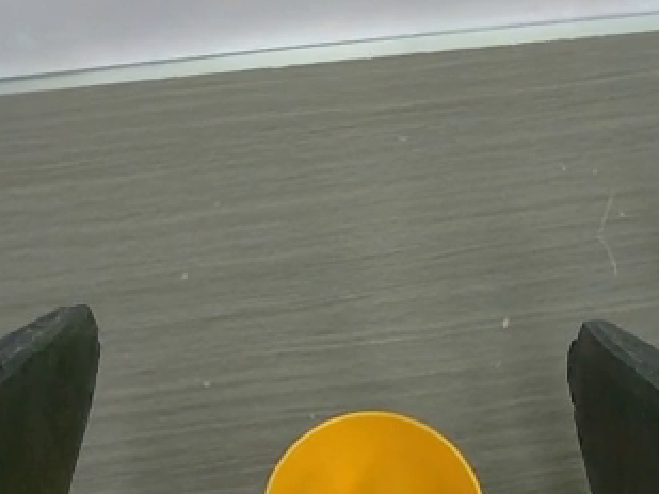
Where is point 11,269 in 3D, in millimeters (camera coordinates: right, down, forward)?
(-202, 14, 535)

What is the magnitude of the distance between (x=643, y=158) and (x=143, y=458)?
0.38 metres

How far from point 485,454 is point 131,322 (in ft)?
0.74

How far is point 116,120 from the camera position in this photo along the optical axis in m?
0.58

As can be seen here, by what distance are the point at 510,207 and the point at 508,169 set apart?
0.03 metres

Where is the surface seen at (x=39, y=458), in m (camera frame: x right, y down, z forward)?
(-0.042, 0.031, 0.122)

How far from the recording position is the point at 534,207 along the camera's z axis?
0.55m

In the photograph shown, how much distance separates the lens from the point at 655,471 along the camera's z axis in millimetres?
108

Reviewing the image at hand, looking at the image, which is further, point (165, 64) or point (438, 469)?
point (165, 64)

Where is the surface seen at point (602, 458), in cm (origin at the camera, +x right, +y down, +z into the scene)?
(4.3, 3.3, 13.0)

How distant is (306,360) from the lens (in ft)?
1.66

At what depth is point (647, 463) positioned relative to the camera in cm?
11.1

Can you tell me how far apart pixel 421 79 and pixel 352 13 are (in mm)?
68

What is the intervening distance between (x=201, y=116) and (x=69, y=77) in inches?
4.16

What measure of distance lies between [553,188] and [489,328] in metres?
0.11

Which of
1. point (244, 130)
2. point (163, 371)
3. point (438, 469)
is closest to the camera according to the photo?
point (438, 469)

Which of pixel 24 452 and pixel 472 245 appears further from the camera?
pixel 472 245

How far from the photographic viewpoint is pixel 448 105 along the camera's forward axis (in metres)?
0.58

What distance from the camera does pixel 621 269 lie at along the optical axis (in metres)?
0.53

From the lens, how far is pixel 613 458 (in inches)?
4.92

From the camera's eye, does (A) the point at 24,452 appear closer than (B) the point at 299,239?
Yes

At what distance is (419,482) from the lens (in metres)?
0.35

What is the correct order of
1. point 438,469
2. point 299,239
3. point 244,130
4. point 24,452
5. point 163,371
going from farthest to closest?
1. point 244,130
2. point 299,239
3. point 163,371
4. point 438,469
5. point 24,452
